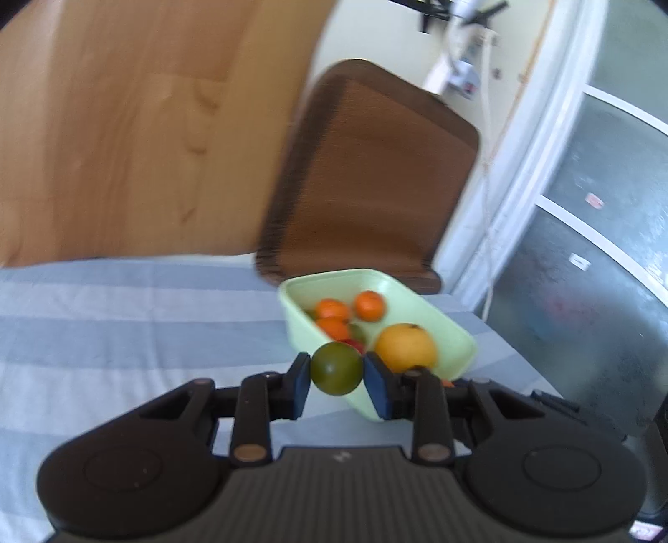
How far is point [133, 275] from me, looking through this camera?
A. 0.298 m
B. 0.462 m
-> A.
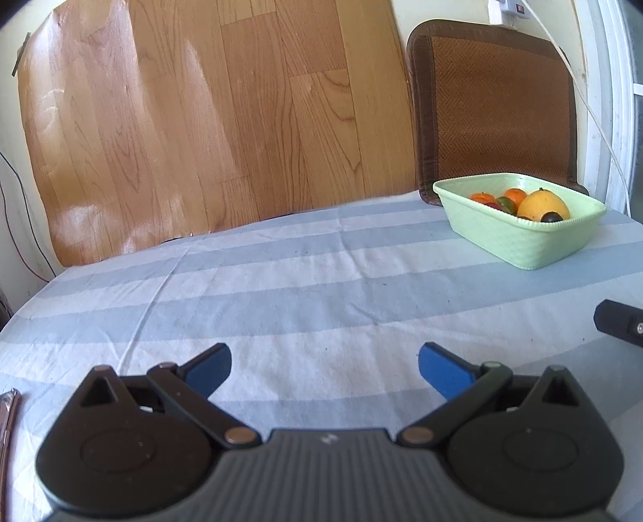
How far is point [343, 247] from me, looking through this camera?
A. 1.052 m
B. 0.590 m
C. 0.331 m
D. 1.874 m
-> C.
